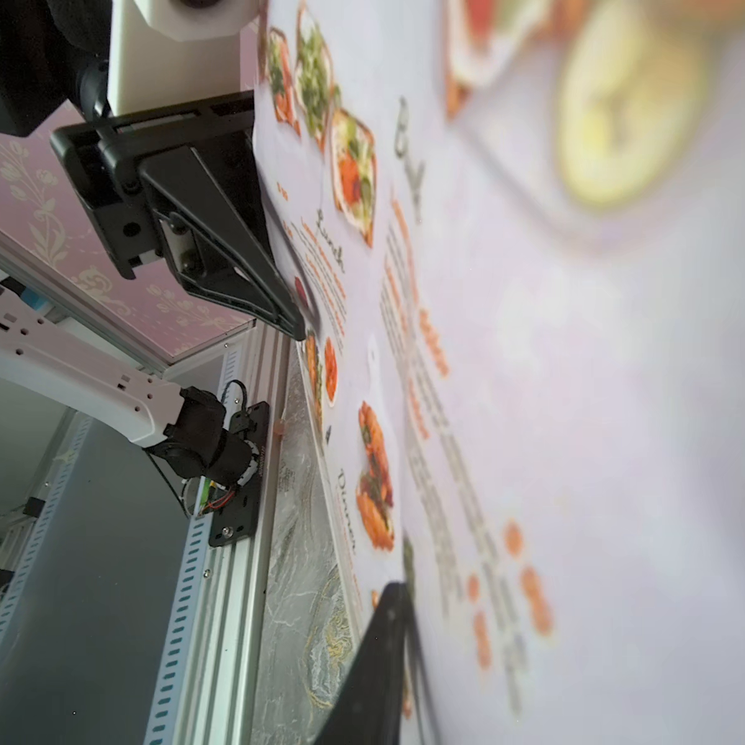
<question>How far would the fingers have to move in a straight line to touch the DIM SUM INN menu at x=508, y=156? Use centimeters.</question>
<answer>~8.8 centimeters</answer>
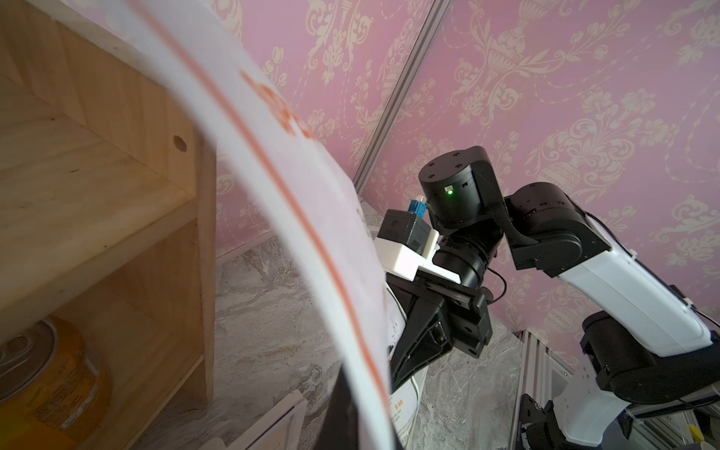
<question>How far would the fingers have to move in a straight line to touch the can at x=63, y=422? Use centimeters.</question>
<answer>~22.7 centimeters</answer>
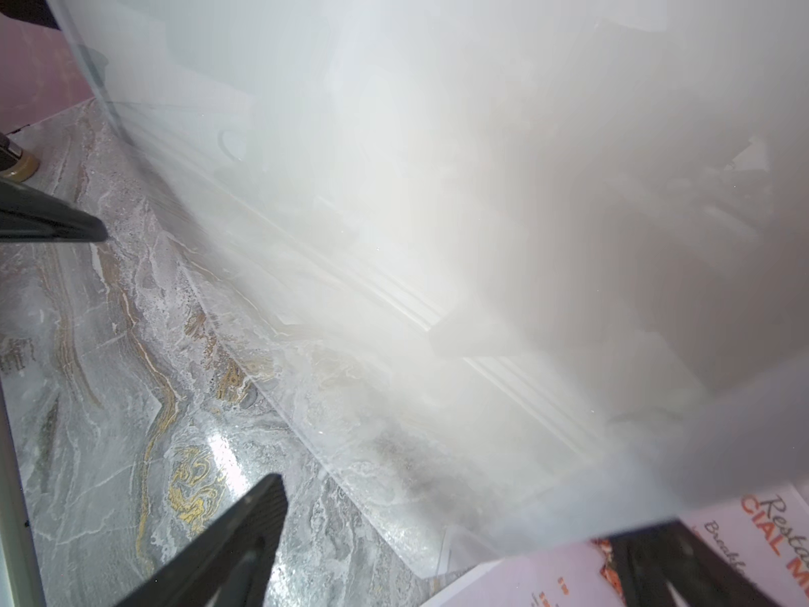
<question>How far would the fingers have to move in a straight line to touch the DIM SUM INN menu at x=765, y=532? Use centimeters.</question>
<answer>~27.5 centimeters</answer>
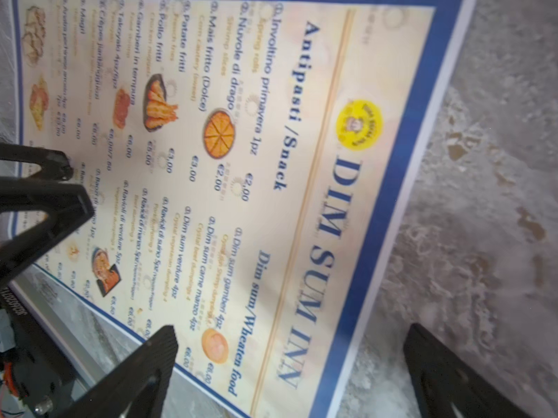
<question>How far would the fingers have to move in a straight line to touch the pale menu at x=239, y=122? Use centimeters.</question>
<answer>~9.6 centimeters</answer>
